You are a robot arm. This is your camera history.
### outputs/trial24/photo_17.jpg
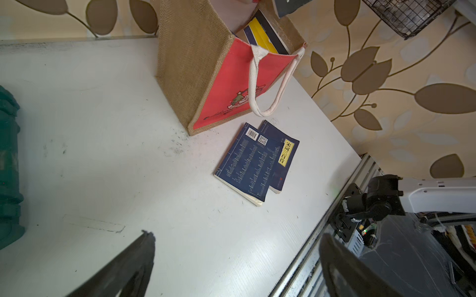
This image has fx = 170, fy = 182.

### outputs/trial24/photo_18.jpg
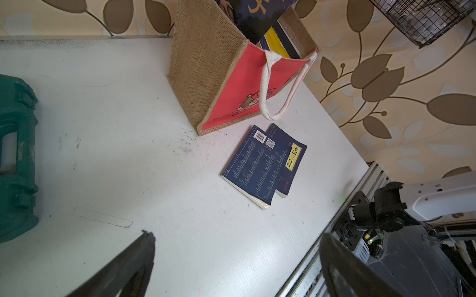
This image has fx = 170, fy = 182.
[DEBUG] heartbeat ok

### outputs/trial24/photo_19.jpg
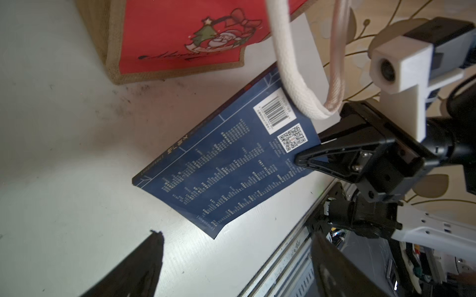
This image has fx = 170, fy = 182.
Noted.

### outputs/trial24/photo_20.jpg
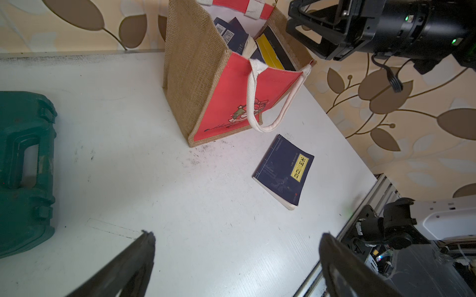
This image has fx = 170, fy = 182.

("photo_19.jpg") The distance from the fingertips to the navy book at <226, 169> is 9.6 cm.
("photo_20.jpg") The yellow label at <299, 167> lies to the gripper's right.
